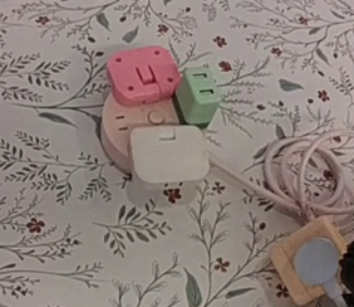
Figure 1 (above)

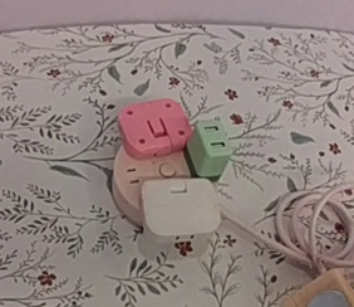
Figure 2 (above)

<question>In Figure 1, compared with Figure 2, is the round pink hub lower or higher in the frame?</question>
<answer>Higher.</answer>
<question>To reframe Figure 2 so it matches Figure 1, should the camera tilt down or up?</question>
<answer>Down.</answer>
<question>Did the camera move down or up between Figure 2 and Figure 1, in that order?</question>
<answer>Down.</answer>
